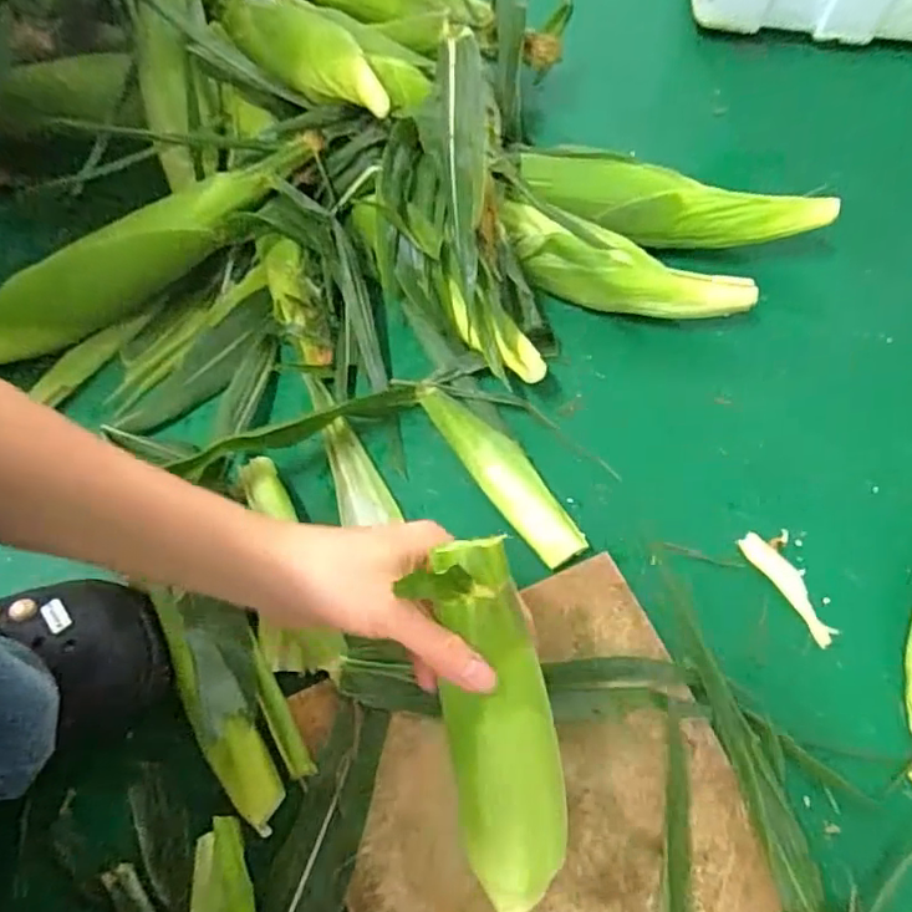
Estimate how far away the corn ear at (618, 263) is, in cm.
58.0
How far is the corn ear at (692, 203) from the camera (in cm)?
60.6
